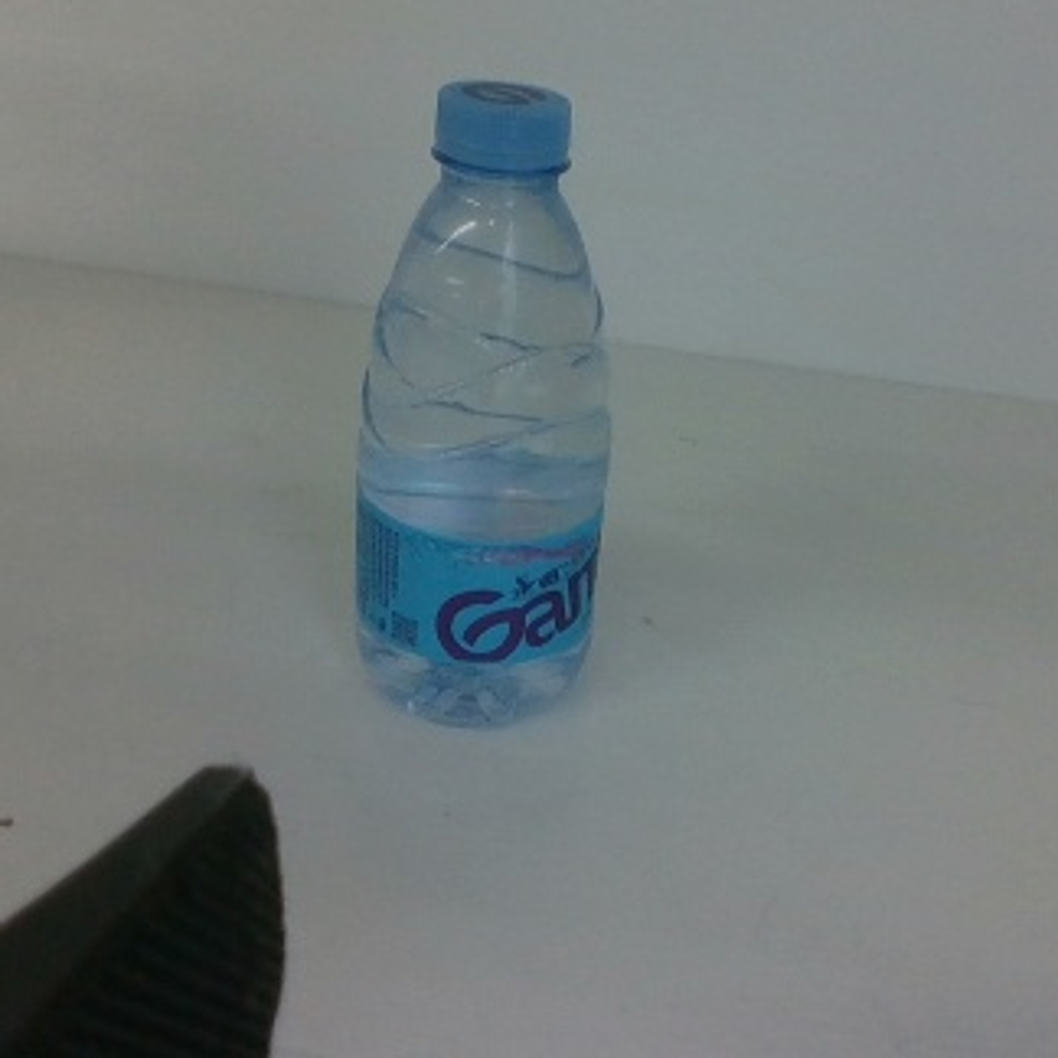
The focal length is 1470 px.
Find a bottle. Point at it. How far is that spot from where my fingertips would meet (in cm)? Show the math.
Where the fingertips would meet: pixel (701, 864), depth ≈ 11.9 cm
Bottle: pixel (484, 426), depth ≈ 36.5 cm
Forward = object depth - fingertip depth = 36.5 - 11.9 = 24.6 cm
Right of the fingertips ≈ -4.0 cm
Down from the fingertips ≈ -4.3 cm
Total distance = √(forward² + right² + down²) = √(24.6² + (-4.0)² + (-4.3)²) = 25.3 cm
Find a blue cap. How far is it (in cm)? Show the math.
Pixel: (501, 128)
Edges: (435, 127), (569, 127)
Size in the image = 569 - 435 = 134 px
Actual size ≈ 3.2 cm
Distance = focal length × actual size / size in the image = 1470 × 3.2 / 134 = 35.1 cm
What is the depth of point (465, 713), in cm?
40.4
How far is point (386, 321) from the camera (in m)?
0.371
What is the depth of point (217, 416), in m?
0.563
